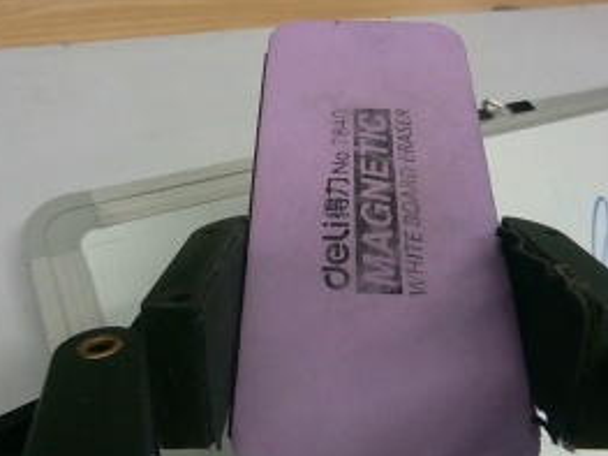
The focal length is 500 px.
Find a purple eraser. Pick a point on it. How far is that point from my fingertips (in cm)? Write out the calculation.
Where the fingertips would meet: pixel (368, 272), depth ≈ 11.4 cm
Purple eraser: pixel (384, 408), depth ≈ 7.7 cm
Ahead = object depth - fingertip depth = 7.7 - 11.4 = -3.7 cm
Right of the fingertips ≈ -0.1 cm
Down from the fingertips ≈ 1.9 cm
Total distance = √(ahead² + right² + down²) = √((-3.7)² + (-0.1)² + 1.9²) = 4.2 cm
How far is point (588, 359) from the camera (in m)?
0.069
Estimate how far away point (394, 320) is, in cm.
8.3
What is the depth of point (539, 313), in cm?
7.9
